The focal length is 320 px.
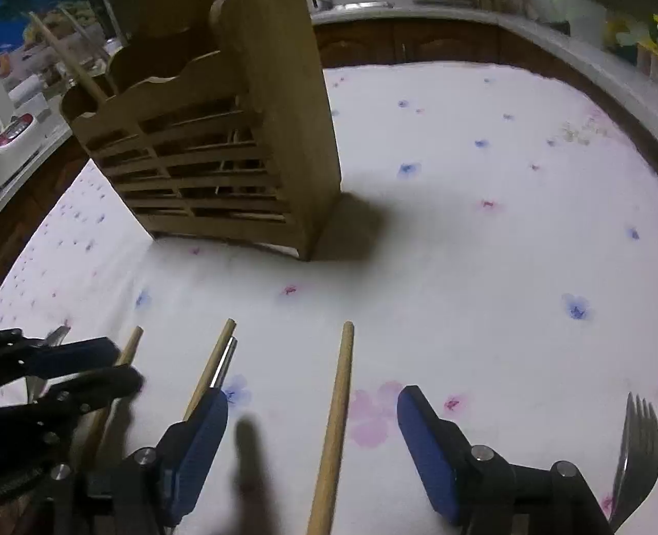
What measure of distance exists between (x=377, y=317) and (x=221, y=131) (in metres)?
0.107

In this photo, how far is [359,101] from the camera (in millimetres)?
302

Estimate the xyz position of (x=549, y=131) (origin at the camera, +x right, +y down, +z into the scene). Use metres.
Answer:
(0.205, -0.134, 0.224)

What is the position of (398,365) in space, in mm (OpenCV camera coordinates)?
(29, 40, 125)

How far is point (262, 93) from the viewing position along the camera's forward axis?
10.7 cm

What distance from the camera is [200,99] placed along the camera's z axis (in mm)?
108

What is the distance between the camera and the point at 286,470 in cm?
10.4

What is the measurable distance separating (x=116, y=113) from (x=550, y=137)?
12.76 inches

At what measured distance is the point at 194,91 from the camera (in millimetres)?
105

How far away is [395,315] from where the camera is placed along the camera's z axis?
0.461ft

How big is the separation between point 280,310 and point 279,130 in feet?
0.278

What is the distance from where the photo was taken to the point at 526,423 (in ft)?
0.320

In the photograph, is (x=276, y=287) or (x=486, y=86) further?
(x=486, y=86)

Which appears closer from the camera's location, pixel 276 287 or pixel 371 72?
pixel 276 287

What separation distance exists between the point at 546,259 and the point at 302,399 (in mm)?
146

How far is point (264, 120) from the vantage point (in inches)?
4.48

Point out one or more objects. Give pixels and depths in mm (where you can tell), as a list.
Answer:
- wooden chopstick (334, 431): 112 mm
- fork (638, 457)

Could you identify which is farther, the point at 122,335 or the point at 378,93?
the point at 378,93
